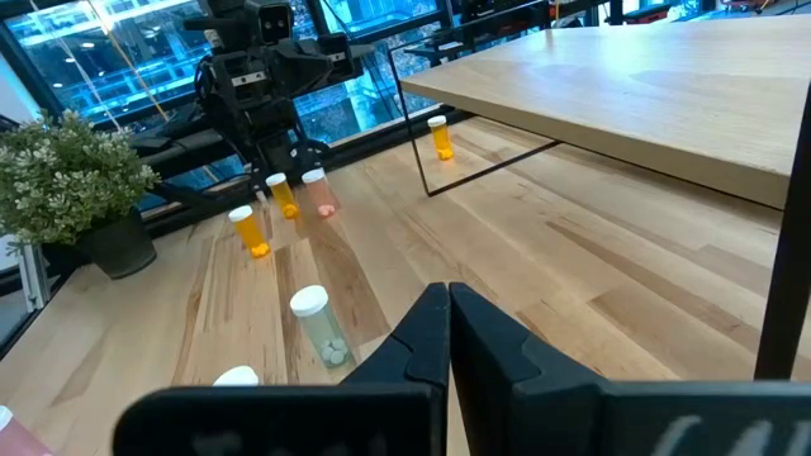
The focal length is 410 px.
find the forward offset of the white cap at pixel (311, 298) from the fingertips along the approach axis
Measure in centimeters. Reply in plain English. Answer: For the fingertips to be even with the white cap at pixel (311, 298), the arm must advance 15.7 cm.
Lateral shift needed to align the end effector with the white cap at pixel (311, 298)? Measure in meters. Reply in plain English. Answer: To line the gripper up with the white cap at pixel (311, 298), it needs to move 0.083 m left.
